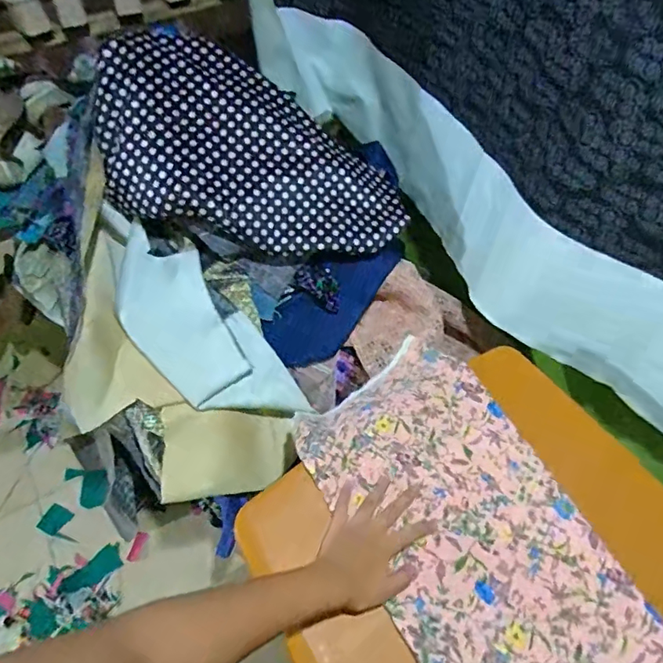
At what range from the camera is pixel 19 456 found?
137.1cm

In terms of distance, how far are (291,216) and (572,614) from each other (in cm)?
64.4

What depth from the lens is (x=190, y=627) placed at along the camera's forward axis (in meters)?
0.36

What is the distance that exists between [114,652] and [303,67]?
111.1cm

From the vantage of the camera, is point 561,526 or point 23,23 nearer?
point 561,526

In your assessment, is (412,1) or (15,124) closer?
(412,1)

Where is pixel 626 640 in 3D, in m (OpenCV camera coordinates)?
(0.302, 0.316, 0.516)

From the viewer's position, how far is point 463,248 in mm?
929

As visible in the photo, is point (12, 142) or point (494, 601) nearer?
point (494, 601)

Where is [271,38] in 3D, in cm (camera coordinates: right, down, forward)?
(-12.4, -60.7, 104.3)

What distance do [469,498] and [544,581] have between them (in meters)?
0.11

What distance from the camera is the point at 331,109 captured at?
117.3 centimetres

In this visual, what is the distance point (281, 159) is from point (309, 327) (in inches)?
10.97

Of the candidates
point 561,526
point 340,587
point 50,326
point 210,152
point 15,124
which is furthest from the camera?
point 50,326

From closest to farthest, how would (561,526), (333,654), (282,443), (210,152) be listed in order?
(561,526) < (333,654) < (210,152) < (282,443)

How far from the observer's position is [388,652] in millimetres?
693

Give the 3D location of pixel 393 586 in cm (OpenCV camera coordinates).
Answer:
(6.6, 27.3, 53.9)

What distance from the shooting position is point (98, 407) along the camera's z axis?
811 mm

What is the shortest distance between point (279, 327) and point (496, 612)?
51.2cm

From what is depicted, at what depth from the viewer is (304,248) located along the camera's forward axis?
0.82 m

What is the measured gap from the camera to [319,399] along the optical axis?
88.4 cm

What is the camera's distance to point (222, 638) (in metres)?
0.38

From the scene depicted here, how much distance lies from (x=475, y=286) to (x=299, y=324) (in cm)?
31.9
